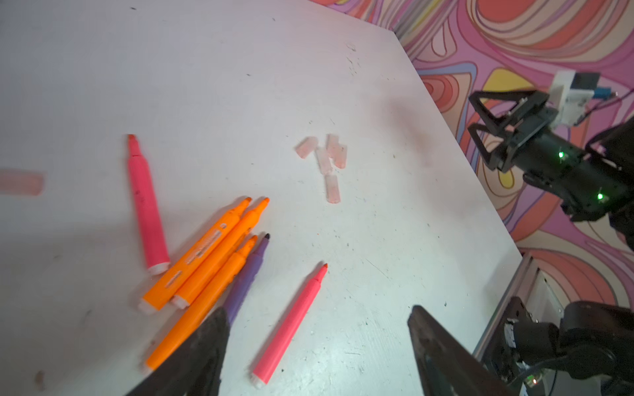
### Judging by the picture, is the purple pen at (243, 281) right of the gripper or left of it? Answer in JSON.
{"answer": "left"}

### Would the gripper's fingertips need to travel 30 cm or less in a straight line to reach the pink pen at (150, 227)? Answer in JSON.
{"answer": true}

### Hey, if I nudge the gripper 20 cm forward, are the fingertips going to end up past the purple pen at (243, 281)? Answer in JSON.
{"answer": true}

